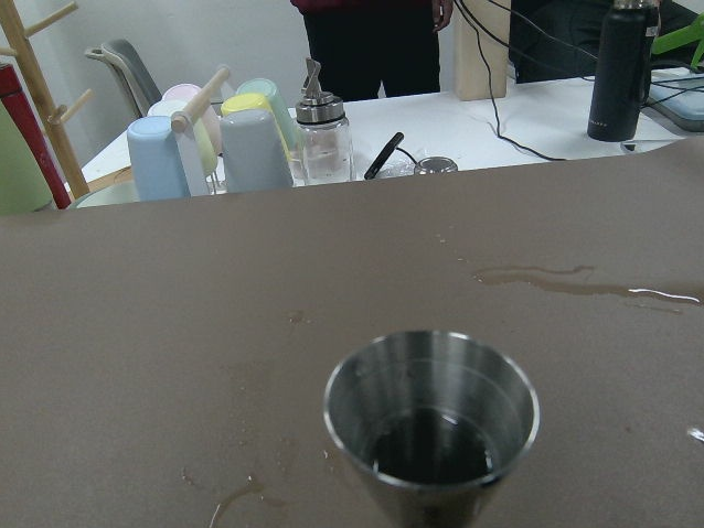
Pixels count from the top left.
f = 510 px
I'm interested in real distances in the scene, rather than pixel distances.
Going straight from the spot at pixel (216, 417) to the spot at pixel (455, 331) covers 14 centimeters.
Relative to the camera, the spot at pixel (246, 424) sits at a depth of 26 centimeters.
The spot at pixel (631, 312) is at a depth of 30 centimeters.
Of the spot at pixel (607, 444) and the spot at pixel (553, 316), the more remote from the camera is the spot at pixel (553, 316).
